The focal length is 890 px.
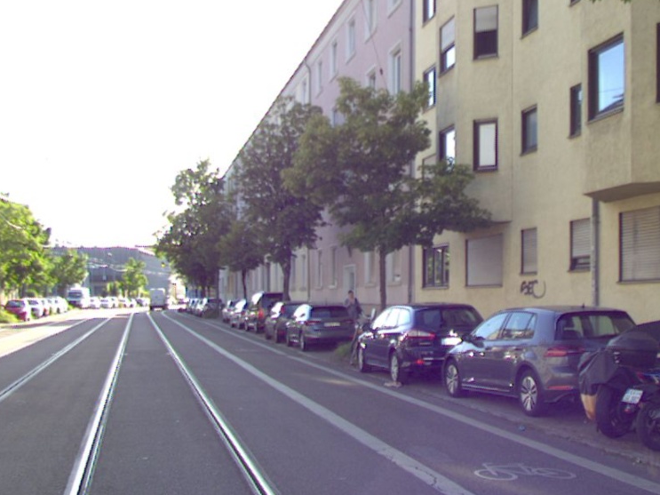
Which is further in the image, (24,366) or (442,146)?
(442,146)

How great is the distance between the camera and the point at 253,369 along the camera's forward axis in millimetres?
20534

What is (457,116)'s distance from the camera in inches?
867

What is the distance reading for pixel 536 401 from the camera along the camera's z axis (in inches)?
448

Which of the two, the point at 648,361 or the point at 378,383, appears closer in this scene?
the point at 648,361

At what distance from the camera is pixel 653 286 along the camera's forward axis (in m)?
15.2

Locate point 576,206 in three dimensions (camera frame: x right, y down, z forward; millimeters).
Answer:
(5019, -805, 17950)

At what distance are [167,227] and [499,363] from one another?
6995cm

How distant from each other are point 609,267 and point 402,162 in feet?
21.4

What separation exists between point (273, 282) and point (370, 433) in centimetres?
4839

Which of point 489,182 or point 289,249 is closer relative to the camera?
point 489,182

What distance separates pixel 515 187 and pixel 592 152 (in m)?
5.46

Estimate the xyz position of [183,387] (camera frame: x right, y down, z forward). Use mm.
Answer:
(-2601, 2434, 15773)

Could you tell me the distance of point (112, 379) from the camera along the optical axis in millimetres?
17419

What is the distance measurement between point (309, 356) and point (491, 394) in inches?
580

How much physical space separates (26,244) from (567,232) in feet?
146

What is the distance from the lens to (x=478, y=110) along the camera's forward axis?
21759 mm

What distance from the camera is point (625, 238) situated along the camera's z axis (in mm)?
16228

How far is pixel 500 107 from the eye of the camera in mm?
21445

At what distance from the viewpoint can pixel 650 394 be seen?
28.6 feet

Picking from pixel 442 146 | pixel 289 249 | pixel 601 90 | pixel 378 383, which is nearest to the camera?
pixel 601 90

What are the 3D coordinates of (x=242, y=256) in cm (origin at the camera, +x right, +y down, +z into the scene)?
(-480, 51, 4951)

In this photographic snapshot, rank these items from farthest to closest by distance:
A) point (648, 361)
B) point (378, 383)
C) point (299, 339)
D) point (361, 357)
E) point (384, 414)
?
point (299, 339)
point (361, 357)
point (378, 383)
point (384, 414)
point (648, 361)
